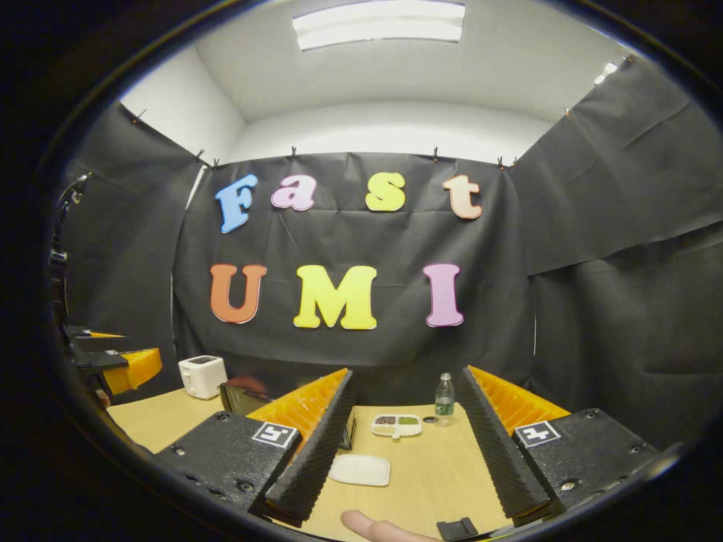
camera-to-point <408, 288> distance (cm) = 105
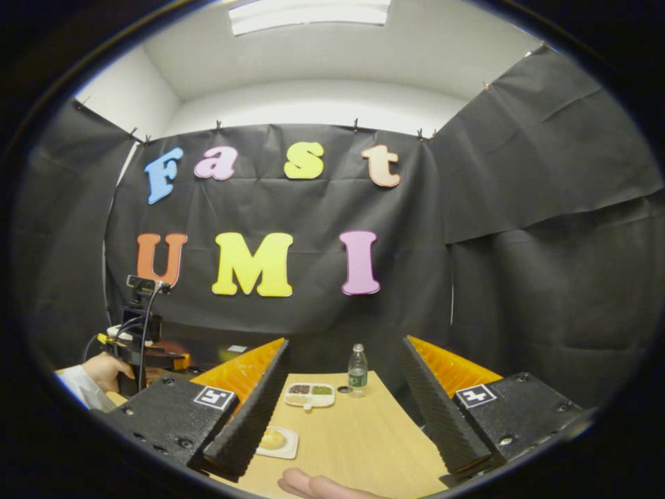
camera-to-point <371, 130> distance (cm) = 120
